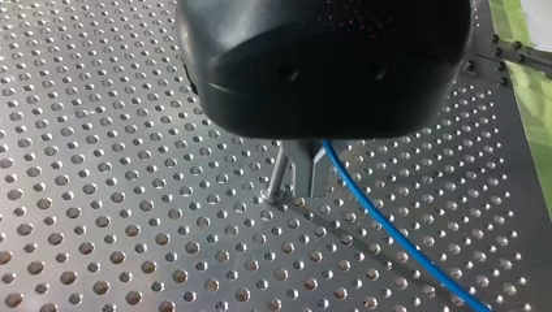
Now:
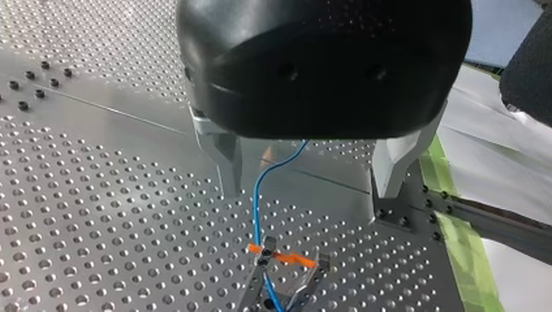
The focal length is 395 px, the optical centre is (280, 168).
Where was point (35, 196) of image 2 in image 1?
[91, 30]
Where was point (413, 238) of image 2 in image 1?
[477, 83]
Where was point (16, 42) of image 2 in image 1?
out of view
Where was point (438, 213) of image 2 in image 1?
[508, 62]
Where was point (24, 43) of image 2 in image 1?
out of view
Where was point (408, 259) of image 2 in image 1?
[469, 100]
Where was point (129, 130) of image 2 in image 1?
out of view
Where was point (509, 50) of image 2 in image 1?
out of view
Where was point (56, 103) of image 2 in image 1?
out of view
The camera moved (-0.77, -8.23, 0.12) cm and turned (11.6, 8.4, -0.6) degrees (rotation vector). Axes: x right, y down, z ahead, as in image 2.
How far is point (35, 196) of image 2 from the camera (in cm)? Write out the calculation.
Same point in image 1: (91, 30)
Lens distortion: small
With the camera's turn undone = (91, 30) rotated by (-11.6, -8.4, 0.6) degrees = (27, 105)
Disparity in y = 105 - 196 = -91 px
Pixels from centre = 105 - 168 = -63 px
Depth = (focal length · move down - pixels from centre · move ahead) / disparity = (395 · (-8.23) - (-63) · 0.12) / (-91) = (-3250.85 - (-7.56)) / (-91) = -3243.29 / (-91) = 35.6 cm
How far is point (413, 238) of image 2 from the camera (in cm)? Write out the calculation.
Same point in image 1: (477, 83)
Lens distortion: small
With the camera's turn undone = (477, 83) rotated by (-11.6, -8.4, 0.6) degrees = (406, 168)
Disparity in y = 168 - 238 = -70 px
Pixels from centre = 168 - 168 = 0 px
Depth = (focal length · move down - pixels from centre · move ahead) / disparity = (395 · (-8.23) - 0 · 0.12) / (-70) = (-3250.85 - 0) / (-70) = -3250.85 / (-70) = 46.4 cm
